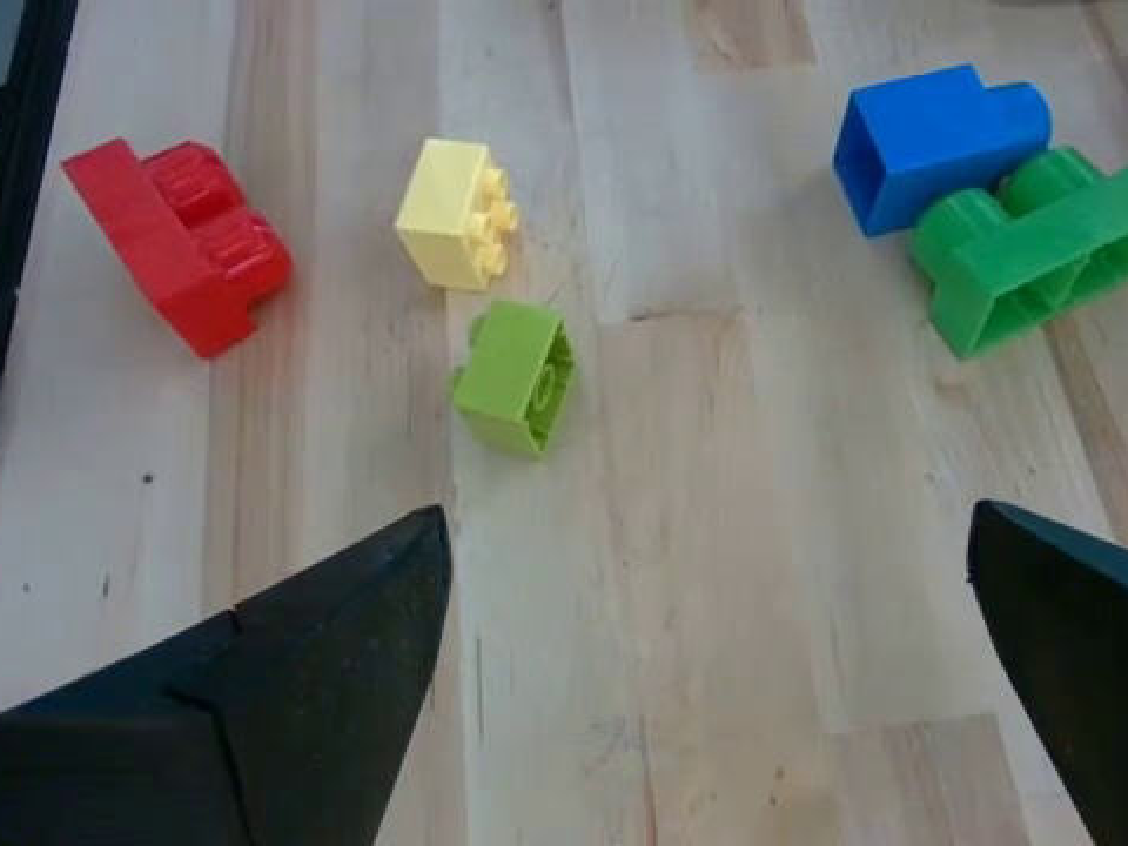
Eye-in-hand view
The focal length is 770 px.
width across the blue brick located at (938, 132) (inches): 1.4
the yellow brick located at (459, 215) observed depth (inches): 8.4
